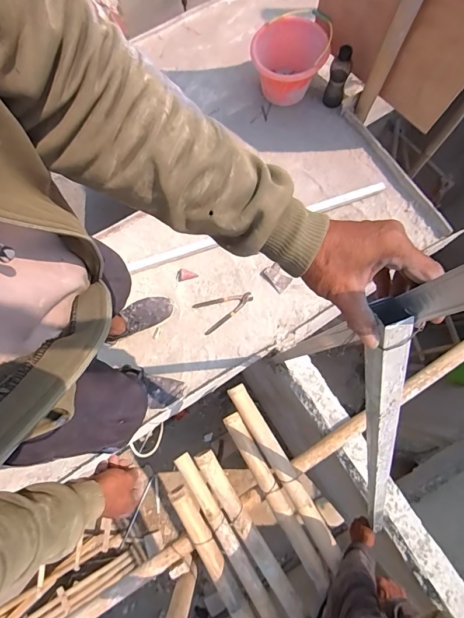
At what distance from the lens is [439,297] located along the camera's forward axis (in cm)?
28.9

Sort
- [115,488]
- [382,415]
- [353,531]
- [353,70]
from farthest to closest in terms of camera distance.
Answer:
[353,70], [353,531], [115,488], [382,415]

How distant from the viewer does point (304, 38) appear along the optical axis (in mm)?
1377

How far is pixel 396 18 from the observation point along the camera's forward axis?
111.9 centimetres

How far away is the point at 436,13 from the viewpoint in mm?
1131

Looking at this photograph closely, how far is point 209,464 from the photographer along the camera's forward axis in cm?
117.3

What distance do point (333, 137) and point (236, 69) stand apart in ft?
1.745

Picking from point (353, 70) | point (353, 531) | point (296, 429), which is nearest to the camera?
point (353, 531)

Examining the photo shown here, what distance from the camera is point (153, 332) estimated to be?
1.344 meters

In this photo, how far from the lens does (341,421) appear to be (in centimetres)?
131.0

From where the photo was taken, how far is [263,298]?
1378 millimetres

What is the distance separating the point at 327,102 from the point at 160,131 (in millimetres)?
1484

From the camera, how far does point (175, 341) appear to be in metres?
1.337

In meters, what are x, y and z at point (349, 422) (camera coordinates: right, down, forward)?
(0.405, 0.393, 1.270)

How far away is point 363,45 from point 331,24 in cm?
14.6

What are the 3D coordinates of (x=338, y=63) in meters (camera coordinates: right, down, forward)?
(0.406, -0.944, 1.404)

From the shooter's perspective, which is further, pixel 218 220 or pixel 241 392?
pixel 241 392

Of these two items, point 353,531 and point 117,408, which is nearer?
point 117,408

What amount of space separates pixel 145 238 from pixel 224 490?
94.5cm

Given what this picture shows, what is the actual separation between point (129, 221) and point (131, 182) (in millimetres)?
1191

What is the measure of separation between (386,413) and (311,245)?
279 mm

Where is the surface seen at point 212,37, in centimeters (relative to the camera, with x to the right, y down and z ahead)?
(-8.8, -122.1, 163.0)

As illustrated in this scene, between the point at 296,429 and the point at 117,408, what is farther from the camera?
the point at 296,429
